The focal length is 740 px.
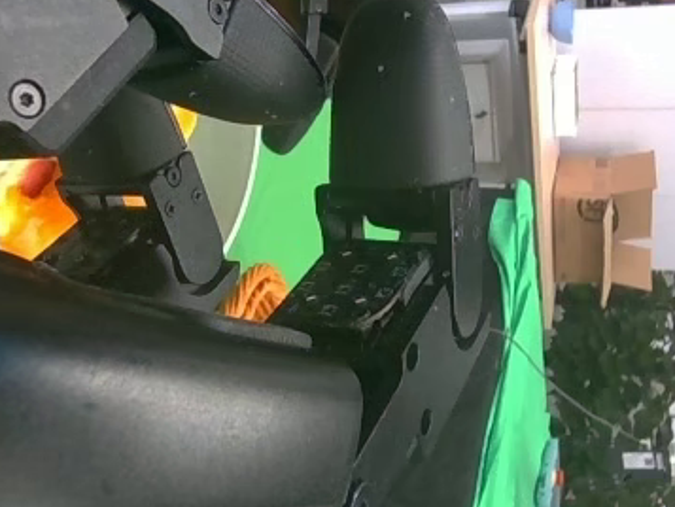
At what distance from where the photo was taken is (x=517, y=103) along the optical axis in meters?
2.21

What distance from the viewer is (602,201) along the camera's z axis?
2318 millimetres

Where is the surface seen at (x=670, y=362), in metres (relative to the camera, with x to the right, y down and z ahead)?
(1.977, 0.644, 4.303)

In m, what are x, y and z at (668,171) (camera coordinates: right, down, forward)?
(1.149, -0.286, 2.476)

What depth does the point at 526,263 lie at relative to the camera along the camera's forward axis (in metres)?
1.31

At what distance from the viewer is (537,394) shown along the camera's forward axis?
5.150 feet

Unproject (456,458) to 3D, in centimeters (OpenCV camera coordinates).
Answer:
(16.4, 28.0, 101.9)

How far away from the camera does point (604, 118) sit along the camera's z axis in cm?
241.7

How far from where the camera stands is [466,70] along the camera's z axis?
2.19 m

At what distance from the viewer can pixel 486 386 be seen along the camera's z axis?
1099 millimetres

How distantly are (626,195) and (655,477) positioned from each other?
1328 millimetres

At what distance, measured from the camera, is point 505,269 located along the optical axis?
125.9cm

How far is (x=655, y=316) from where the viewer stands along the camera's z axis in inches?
171.90
